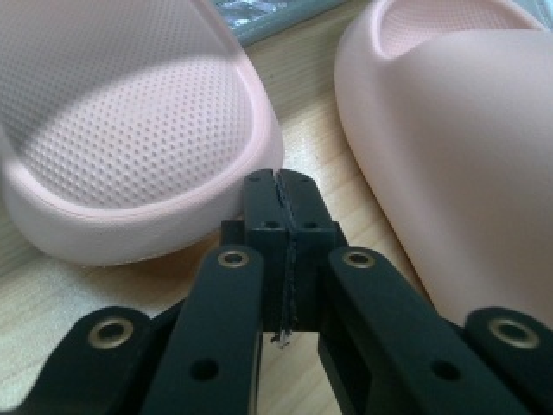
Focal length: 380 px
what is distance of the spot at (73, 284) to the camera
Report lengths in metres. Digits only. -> 0.117
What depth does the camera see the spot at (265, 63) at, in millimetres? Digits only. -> 175
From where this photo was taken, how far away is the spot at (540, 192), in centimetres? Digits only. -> 9.6
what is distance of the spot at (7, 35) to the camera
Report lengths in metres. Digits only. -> 0.104
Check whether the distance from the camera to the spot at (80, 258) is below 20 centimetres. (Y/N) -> Y
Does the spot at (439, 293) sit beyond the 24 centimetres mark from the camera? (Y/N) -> N
